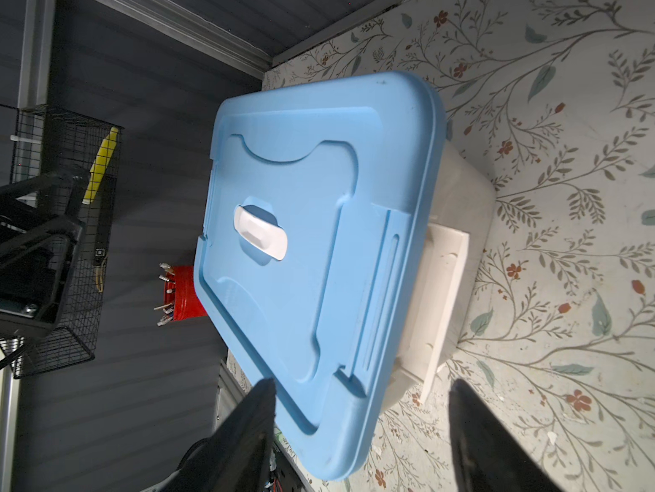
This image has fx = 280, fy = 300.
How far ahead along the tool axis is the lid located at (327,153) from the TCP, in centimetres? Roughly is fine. 13 centimetres
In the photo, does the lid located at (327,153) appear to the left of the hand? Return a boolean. true
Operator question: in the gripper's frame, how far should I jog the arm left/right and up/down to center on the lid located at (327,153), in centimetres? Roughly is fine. left 2 centimetres, up 5 centimetres
